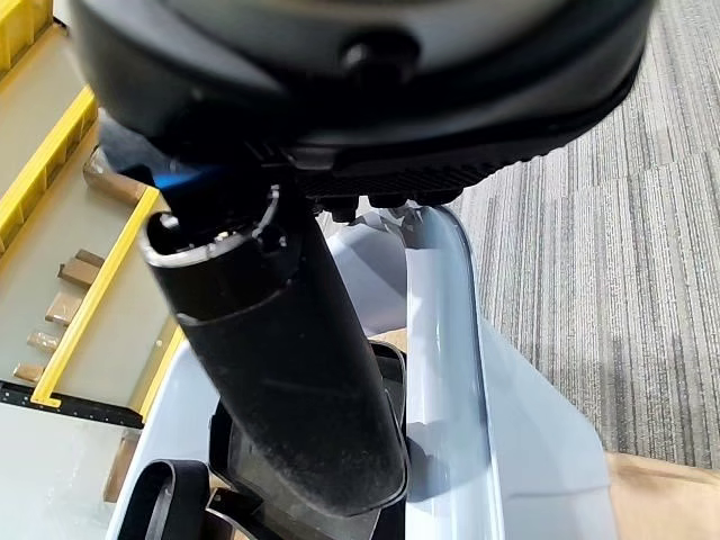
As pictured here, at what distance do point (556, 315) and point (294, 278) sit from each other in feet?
2.114

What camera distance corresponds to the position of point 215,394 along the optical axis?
388mm

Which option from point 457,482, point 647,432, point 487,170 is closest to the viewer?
point 487,170

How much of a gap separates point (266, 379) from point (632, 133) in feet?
2.703

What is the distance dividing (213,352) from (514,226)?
0.778m

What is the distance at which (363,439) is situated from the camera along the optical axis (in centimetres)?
8.2

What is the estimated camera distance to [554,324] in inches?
23.25

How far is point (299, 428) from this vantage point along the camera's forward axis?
77 mm

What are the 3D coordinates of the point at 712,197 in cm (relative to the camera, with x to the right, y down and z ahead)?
(53.2, -12.4, 49.6)

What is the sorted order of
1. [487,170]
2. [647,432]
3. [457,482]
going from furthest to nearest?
[647,432] → [457,482] → [487,170]

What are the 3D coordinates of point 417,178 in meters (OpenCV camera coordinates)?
(0.012, -0.020, 0.065)

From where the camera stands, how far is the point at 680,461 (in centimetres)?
40.6

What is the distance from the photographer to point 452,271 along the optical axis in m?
0.148

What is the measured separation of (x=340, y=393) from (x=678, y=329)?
23.38 inches

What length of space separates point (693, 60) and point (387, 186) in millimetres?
884

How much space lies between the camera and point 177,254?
5.9 cm

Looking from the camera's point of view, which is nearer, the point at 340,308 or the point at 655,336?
the point at 340,308

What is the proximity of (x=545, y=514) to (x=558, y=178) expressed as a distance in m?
0.706

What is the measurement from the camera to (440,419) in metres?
0.125

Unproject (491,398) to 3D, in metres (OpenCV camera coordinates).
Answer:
(0.052, 0.046, 0.133)

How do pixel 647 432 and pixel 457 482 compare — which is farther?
pixel 647 432

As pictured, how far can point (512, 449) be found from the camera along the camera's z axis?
0.158 m

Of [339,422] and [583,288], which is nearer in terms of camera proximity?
[339,422]
